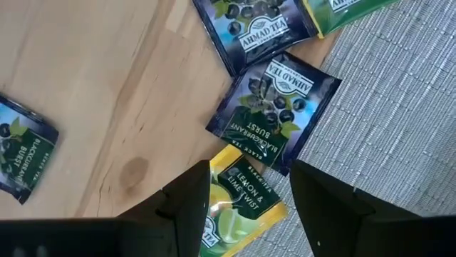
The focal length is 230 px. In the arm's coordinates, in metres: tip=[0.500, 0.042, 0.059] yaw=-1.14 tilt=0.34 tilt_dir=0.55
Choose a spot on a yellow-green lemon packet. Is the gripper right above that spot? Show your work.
Yellow-green lemon packet: at (239, 203)
Where the gripper would land: (249, 153)
Offset right in the image ~ -0.007 m
Offset up in the image ~ -0.037 m
Image right, in the arm's axes = (cos(yaw), sin(yaw)) = (cos(-1.14), sin(-1.14)) = (0.418, -0.909)
Image up, in the arm's axes = (-sin(yaw), cos(yaw)) = (0.909, 0.418)
Move = offset right * image right + offset up * image up = -0.007 * (0.418, -0.909) + (-0.037) * (0.909, 0.418) = (-0.037, -0.009) m
Goal = tip + move = (0.500, 0.042) + (-0.037, -0.009) = (0.463, 0.033) m
Distance to move = sqrt((-0.037)**2 + (-0.009)**2) = 0.038 m
Lined up (within 0.02 m)? 0.038 >= 0.02, so no
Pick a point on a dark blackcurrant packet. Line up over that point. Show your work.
Dark blackcurrant packet: at (274, 117)
Where the gripper would land: (249, 153)
Offset right in the image ~ 0.018 m
Offset up in the image ~ 0.026 m
Image right, in the arm's axes = (cos(yaw), sin(yaw)) = (cos(-1.14), sin(-1.14)) = (0.418, -0.909)
Image up, in the arm's axes = (-sin(yaw), cos(yaw)) = (0.909, 0.418)
Move = offset right * image right + offset up * image up = 0.018 * (0.418, -0.909) + 0.026 * (0.909, 0.418) = (0.031, -0.005) m
Goal = tip + move = (0.500, 0.042) + (0.031, -0.005) = (0.531, 0.037) m
Distance to move = sqrt(0.031**2 + (-0.005)**2) = 0.031 m
Lined up before the move (within 0.02 m)? 0.031 >= 0.02, so no
